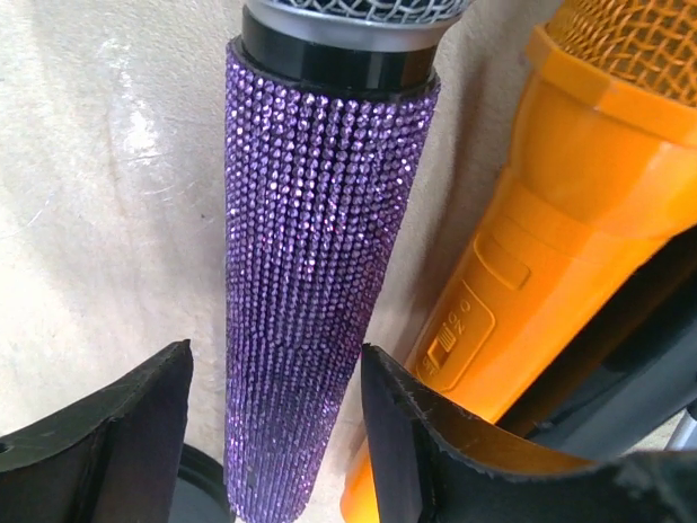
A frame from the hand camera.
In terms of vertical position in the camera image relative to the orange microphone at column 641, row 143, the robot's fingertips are further down.
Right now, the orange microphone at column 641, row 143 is 10.5 centimeters from the gripper tips.
